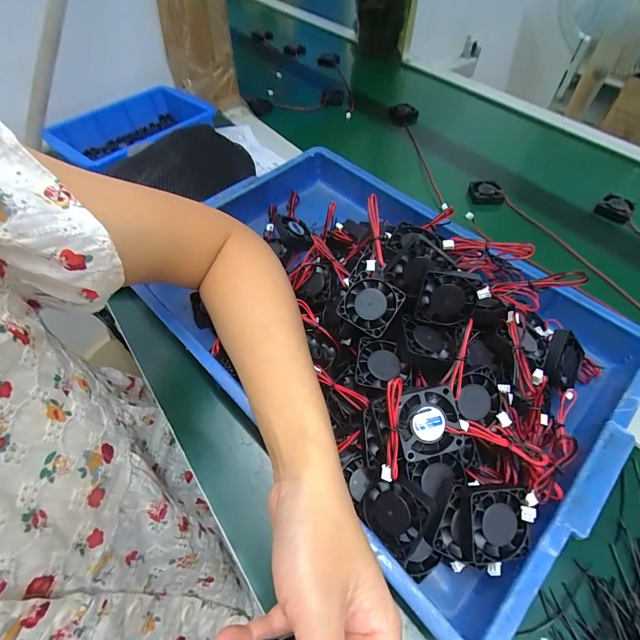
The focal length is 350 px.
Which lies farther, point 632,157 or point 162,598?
point 632,157

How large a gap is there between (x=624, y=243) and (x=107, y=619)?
640mm

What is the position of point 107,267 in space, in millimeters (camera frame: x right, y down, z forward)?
(-114, -28, 192)

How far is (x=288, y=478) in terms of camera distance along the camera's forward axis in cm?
18.9

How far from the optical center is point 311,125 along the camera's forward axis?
0.71 m

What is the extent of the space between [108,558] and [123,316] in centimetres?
23.8

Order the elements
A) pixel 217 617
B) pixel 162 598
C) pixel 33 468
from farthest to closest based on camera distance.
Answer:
pixel 217 617 → pixel 162 598 → pixel 33 468

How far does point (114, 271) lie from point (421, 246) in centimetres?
19.4

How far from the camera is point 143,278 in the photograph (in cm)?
28.3

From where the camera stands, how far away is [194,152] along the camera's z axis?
502 mm

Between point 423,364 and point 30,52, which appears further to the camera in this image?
point 30,52

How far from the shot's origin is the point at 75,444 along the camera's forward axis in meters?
0.20

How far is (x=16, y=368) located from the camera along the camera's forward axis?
0.17 meters

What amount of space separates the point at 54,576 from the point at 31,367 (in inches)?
4.27

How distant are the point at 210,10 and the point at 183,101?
14.1cm

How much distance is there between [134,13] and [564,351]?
72.7cm

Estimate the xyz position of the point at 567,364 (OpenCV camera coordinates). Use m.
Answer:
(0.200, 0.036, 0.278)

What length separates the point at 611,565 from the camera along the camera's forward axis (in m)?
0.23

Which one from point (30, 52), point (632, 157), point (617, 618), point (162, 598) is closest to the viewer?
point (617, 618)

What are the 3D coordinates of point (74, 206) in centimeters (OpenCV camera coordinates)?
(-12.4, -5.7, 18.0)

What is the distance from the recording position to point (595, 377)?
0.31m

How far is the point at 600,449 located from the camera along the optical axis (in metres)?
0.24

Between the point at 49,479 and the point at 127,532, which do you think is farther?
the point at 127,532
